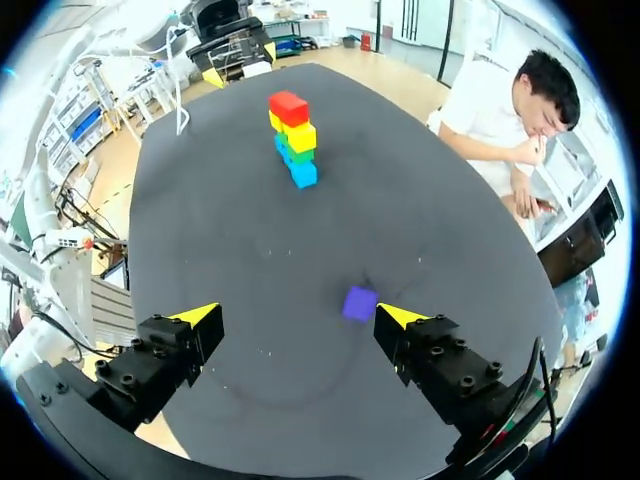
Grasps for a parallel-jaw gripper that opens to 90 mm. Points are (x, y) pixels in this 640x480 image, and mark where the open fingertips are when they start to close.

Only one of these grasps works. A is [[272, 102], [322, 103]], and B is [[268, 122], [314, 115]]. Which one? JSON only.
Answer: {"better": "B", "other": "misses"}

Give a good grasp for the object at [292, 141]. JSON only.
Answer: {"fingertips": [[267, 126], [314, 113]]}

